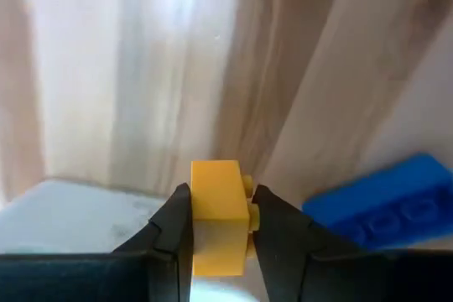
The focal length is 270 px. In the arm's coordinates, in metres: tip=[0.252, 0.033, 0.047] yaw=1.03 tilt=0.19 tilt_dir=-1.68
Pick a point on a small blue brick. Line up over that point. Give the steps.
Small blue brick: pixel (395, 209)
Where the gripper would land: (220, 200)
Gap right in the image ~ 0.079 m
Gap up in the image ~ -0.013 m
Image right, in the arm's axes = (cos(yaw), sin(yaw)) = (cos(1.03), sin(1.03)) = (0.515, 0.857)
Image up, in the arm's axes = (-sin(yaw), cos(yaw)) = (-0.857, 0.515)
Move = gap right * image right + gap up * image up = 0.079 * (0.515, 0.857) + (-0.013) * (-0.857, 0.515) = (0.052, 0.061) m
New position = tip + move = (0.252, 0.033) + (0.052, 0.061) = (0.304, 0.094) m
Length of the move = sqrt(0.052**2 + 0.061**2) = 0.080 m
Lined up to begin with (within 0.02 m)? 0.080 >= 0.02, so no
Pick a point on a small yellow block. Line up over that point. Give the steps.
Small yellow block: pixel (220, 206)
Where the gripper would land: (220, 200)
Gap right in the image ~ 0.002 m
Gap up in the image ~ 0.007 m, after correcting for the viewing angle (in raw pixels, the point is below the landing spot)
Image right, in the arm's axes = (cos(yaw), sin(yaw)) = (cos(1.03), sin(1.03)) = (0.515, 0.857)
Image up, in the arm's axes = (-sin(yaw), cos(yaw)) = (-0.857, 0.515)
Move = gap right * image right + gap up * image up = 0.002 * (0.515, 0.857) + 0.007 * (-0.857, 0.515) = (-0.005, 0.005) m
New position = tip + move = (0.252, 0.033) + (-0.005, 0.005) = (0.247, 0.038) m
Length of the move = sqrt((-0.005)**2 + 0.005**2) = 0.007 m
Lined up to begin with (within 0.02 m)? 0.007 < 0.02, so yes
